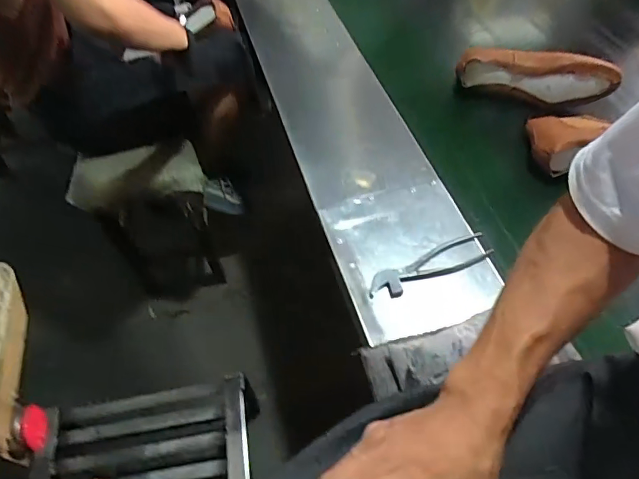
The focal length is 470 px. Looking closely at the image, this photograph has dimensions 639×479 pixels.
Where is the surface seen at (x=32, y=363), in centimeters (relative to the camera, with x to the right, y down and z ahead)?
(-83.2, 36.0, 134.7)

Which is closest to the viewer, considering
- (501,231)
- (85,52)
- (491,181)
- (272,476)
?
(272,476)

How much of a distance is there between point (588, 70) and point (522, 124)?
5.92 inches

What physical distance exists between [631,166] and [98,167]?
1008 millimetres

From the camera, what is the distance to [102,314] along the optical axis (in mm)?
1423

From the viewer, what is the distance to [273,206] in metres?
1.540

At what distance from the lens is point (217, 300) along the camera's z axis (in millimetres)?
1449

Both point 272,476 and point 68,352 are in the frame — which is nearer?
point 272,476

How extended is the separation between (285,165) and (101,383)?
86.6 centimetres

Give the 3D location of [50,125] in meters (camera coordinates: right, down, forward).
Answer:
(-0.698, -0.297, 1.214)

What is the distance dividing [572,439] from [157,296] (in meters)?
1.302

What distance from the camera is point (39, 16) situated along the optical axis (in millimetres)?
907

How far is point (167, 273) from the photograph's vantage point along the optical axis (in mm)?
1466

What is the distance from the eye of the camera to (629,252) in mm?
374

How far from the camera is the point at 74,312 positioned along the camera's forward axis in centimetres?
139.7

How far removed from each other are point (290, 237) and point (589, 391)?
4.116ft

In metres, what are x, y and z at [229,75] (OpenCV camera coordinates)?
(-0.222, -0.402, 1.146)

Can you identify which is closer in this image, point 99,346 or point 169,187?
point 169,187

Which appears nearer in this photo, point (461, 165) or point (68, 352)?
point (461, 165)

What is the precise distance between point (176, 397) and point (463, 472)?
891 millimetres

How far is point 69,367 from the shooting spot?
1377 mm

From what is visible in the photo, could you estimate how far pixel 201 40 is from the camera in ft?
3.423

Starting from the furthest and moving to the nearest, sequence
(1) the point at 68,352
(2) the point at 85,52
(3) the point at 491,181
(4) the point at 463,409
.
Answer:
(1) the point at 68,352, (2) the point at 85,52, (3) the point at 491,181, (4) the point at 463,409
